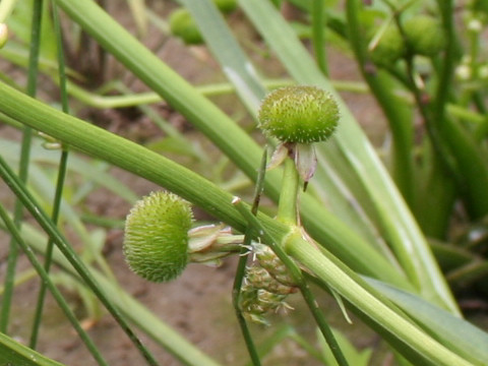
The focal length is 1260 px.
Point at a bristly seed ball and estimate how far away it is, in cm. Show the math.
Location: (158, 236)
Edge pixels: (151, 281), (165, 192)
Size in the image = √((165 - 151)² + (281 - 192)²) = 90 px
Actual size ≈ 1.4 cm
Depth = focal length · actual size / size in the image = 1260 · 1.4 / 90 = 19.6 cm
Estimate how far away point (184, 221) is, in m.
0.202
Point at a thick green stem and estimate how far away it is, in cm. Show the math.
Location: (289, 194)
Edge pixels: (287, 224), (290, 159)
Size in the image = √((290 - 287)² + (224 - 159)²) = 65 px
Actual size ≈ 1.0 cm
Depth = focal length · actual size / size in the image = 1260 · 1.0 / 65 = 19.4 cm
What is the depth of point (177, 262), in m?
0.199
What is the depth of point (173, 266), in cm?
19.9
